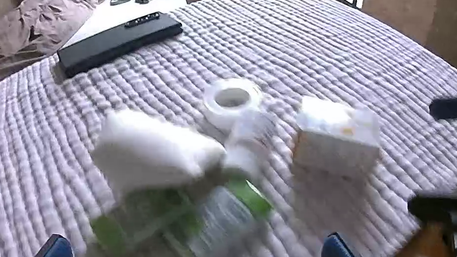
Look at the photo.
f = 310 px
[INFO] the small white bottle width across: 2.9 cm
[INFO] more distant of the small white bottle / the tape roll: The tape roll
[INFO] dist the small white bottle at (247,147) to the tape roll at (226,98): 7.5 cm
